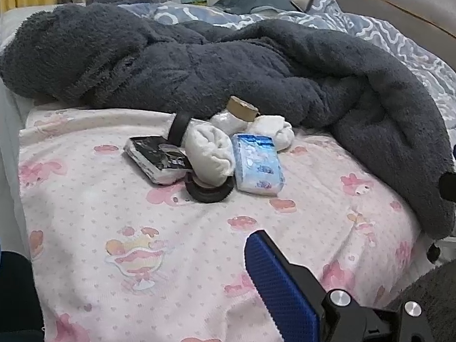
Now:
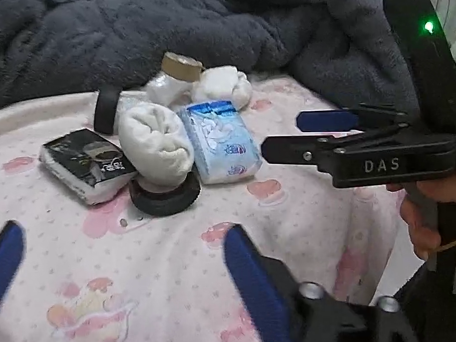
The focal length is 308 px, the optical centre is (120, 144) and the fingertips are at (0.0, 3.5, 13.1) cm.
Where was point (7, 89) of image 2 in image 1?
[107, 96]
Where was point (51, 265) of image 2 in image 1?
[117, 214]
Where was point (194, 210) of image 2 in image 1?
[226, 203]
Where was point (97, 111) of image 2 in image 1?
[172, 128]
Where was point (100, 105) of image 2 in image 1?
[175, 124]
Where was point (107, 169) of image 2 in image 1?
[172, 162]
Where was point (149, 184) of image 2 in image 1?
[199, 181]
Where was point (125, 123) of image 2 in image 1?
[191, 133]
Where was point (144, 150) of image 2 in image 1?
[200, 153]
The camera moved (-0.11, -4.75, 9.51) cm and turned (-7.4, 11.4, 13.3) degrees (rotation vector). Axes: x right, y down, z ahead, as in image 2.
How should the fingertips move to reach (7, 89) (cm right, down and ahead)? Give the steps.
In image 1: (107, 96)
Lens distortion: too large to triangulate
Depth ≈ 31.6 cm
Right of the camera ≈ -12.3 cm
Down from the camera ≈ -6.0 cm
Offset = (right, down, depth) - fingertips = (-12.3, -6.0, 31.6) - (0.0, 3.5, 13.1) = (-12.3, -9.5, 18.5) cm
Between the fingers? no
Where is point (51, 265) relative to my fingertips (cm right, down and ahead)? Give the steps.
In image 1: (117, 214)
Lens distortion: too large to triangulate
Depth ≈ 19.5 cm
Right of the camera ≈ -4.7 cm
Down from the camera ≈ 8.3 cm
Offset = (right, down, depth) - fingertips = (-4.7, 8.3, 19.5) - (0.0, 3.5, 13.1) = (-4.7, 4.8, 6.4) cm
Between the fingers? no
